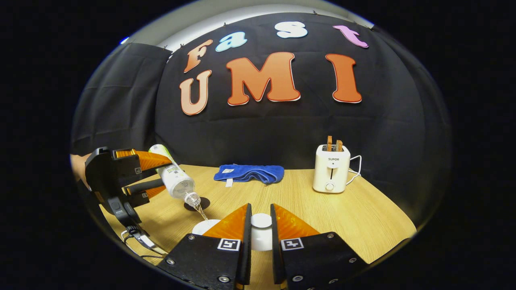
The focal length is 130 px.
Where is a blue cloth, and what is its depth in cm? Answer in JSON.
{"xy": [248, 173], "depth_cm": 51.6}
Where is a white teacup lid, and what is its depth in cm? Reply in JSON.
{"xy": [261, 223], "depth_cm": 10.4}
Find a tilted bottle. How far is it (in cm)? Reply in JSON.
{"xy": [177, 181], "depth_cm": 16.4}
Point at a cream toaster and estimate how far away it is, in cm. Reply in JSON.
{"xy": [331, 169], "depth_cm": 32.2}
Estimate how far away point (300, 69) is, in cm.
43.5
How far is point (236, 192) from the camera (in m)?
0.42
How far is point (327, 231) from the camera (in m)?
0.19
